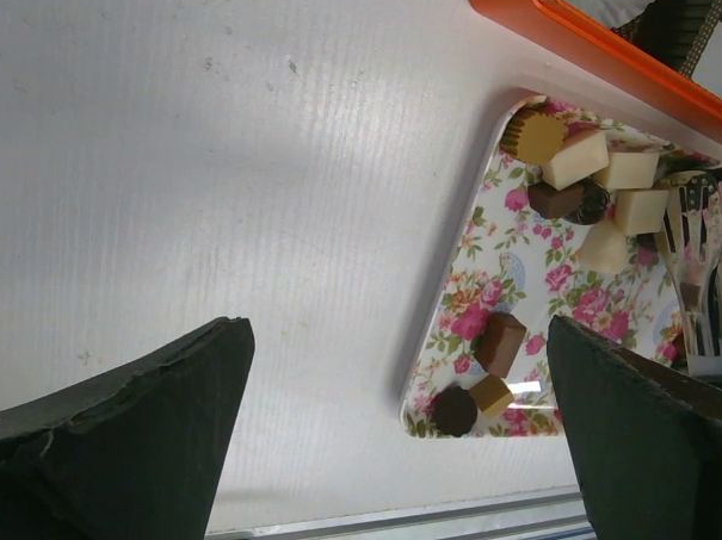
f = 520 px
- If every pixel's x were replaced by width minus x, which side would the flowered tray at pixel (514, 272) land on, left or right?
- left
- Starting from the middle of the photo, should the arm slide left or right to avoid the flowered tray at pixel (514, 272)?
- left
